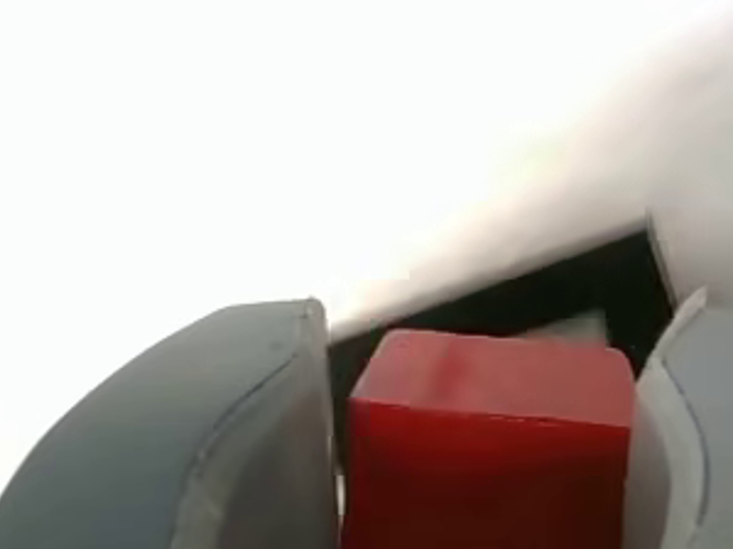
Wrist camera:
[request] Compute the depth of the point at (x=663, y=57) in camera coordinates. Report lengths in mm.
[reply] 218 mm
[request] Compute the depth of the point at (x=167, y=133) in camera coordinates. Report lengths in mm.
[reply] 239 mm
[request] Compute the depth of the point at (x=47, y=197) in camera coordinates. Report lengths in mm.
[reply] 248 mm
